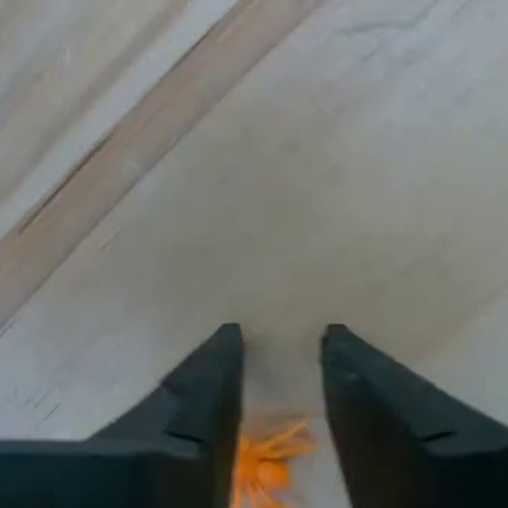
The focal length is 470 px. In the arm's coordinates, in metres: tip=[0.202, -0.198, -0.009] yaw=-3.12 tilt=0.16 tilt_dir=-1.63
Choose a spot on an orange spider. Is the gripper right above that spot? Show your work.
Orange spider: pixel (269, 466)
Spot straight below the gripper: (286, 345)
Error right in the image: about -0.005 m
Error up in the image: about -0.031 m
Image right, in the arm's axes = (cos(yaw), sin(yaw)) = (cos(-3.12), sin(-3.12)) = (-1.000, -0.022)
Image up, in the arm's axes = (-sin(yaw), cos(yaw)) = (0.022, -1.000)
Move = error right * image right + error up * image up = -0.005 * (-1.000, -0.022) + (-0.031) * (0.022, -1.000) = (0.004, 0.031) m
New position = tip + move = (0.202, -0.198) + (0.004, 0.031) = (0.206, -0.167) m
Length of the move = sqrt(0.004^2 + 0.031^2) = 0.031 m
Lined up (within 0.02 m)? 0.031 >= 0.02, so no
